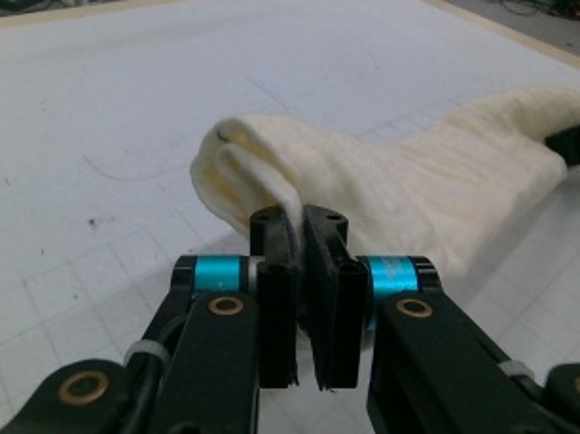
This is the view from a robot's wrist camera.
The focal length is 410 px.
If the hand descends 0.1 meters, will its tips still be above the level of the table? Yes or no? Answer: No
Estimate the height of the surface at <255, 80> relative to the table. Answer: 0.000 meters
